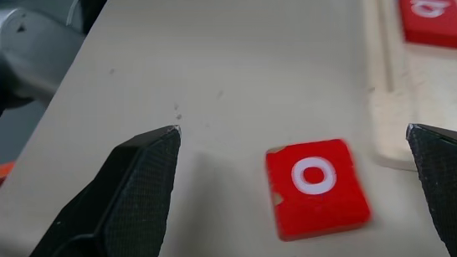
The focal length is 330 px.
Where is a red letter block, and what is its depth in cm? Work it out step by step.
Location: (316, 192)
Edge pixels: (310, 143), (326, 234)
Size in pixels = sqrt((326 - 310)**2 + (234 - 143)**2) = 92 px
Real size ~ 3.0 cm
Depth = focal length * real size / size in pixels = 330 * 3.0 / 92 = 10.8 cm
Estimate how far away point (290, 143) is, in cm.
12.5
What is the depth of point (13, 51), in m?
0.268
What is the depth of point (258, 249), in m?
0.102
